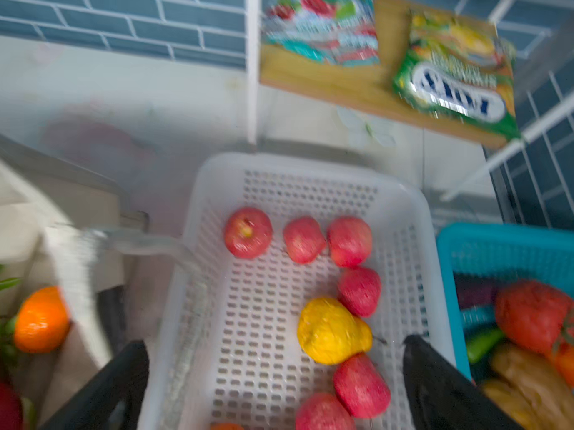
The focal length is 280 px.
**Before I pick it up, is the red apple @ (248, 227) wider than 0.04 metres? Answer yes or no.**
Yes.

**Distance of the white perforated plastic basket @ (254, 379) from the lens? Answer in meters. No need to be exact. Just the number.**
0.32

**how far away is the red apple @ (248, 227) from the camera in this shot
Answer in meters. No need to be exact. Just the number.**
0.34

